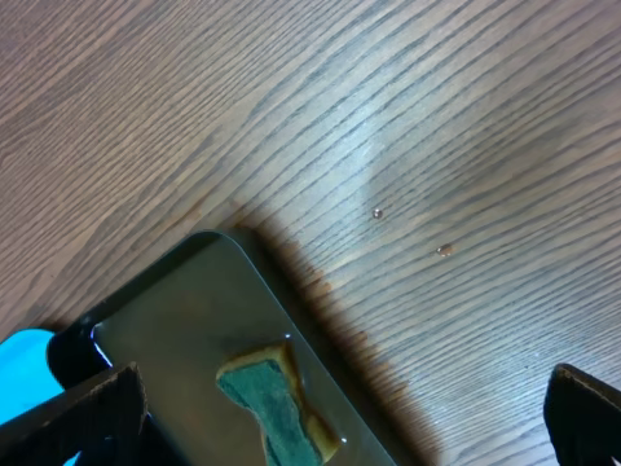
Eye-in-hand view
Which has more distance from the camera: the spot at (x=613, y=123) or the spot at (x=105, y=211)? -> The spot at (x=105, y=211)
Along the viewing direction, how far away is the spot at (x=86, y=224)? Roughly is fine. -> Roughly 33 cm
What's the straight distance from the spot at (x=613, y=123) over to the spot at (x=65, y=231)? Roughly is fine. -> Roughly 38 cm
